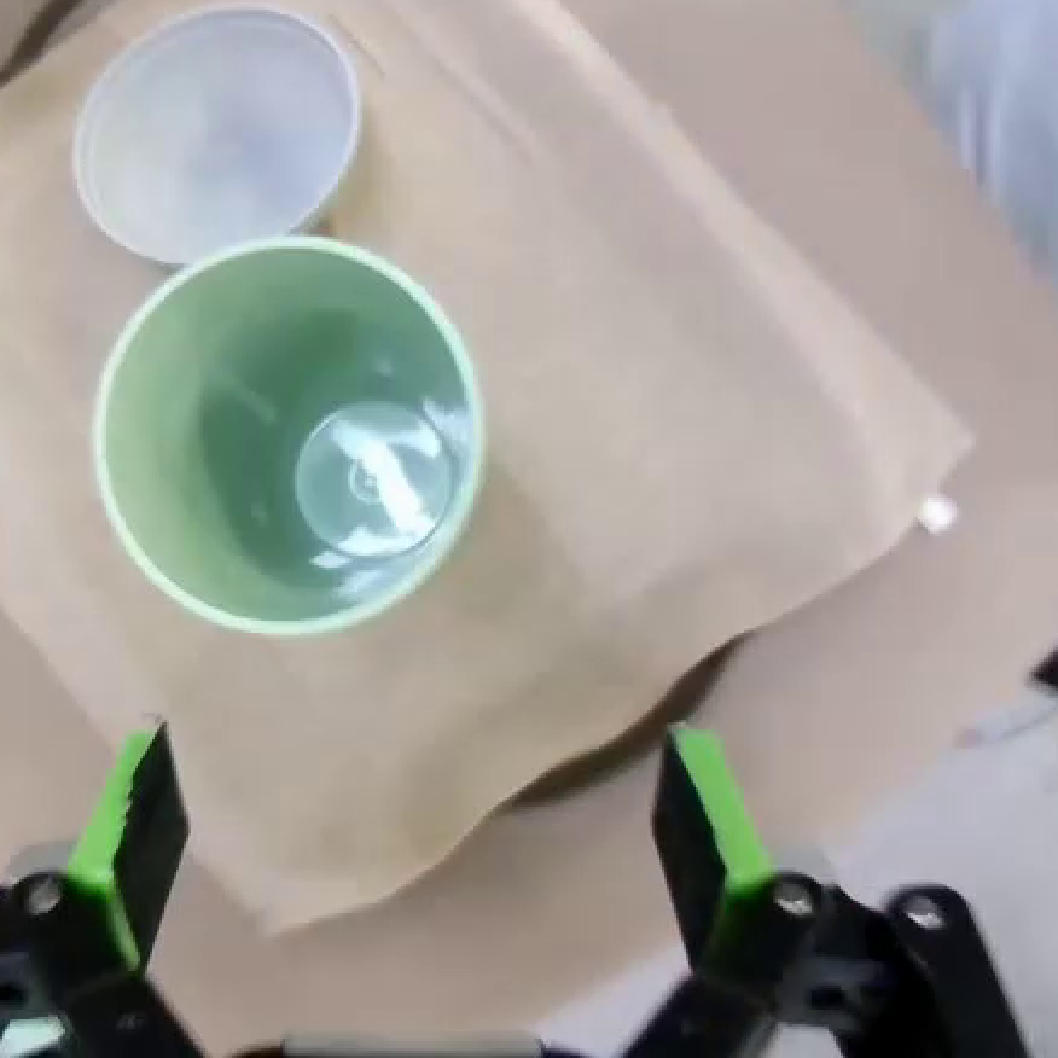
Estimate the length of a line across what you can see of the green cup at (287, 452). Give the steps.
True size ≈ 8.5 cm
Edge pixels: (287, 237), (287, 634)
Size in pixels = 634 - 237 = 397 px
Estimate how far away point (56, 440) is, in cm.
35.0
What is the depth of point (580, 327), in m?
0.338
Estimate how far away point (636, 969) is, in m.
0.332
